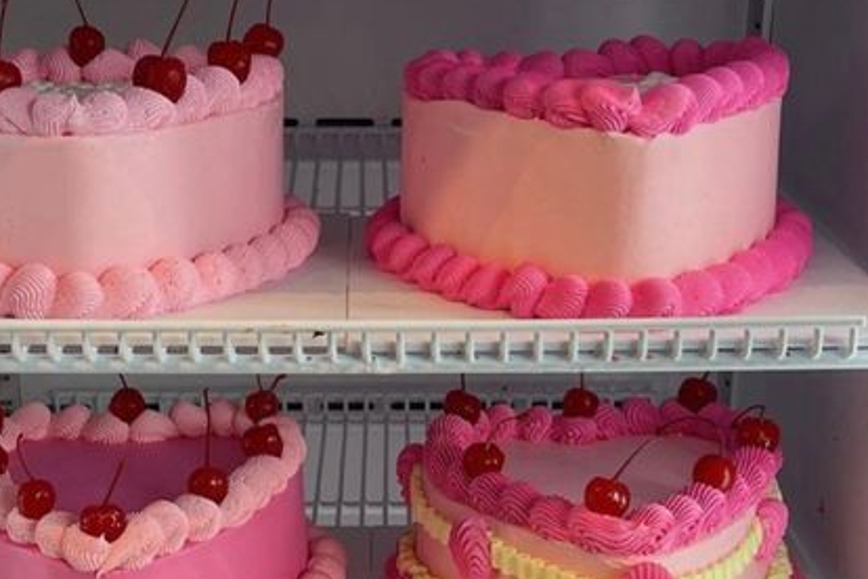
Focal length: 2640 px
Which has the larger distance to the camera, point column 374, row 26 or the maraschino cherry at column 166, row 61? Point column 374, row 26
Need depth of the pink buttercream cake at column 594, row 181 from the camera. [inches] 51.2 inches
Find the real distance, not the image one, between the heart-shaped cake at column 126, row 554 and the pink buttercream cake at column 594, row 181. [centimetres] 30.4 centimetres
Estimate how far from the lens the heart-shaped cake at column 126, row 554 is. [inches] 53.2 inches
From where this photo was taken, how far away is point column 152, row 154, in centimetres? 130.2 centimetres
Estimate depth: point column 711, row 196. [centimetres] 131.7 centimetres
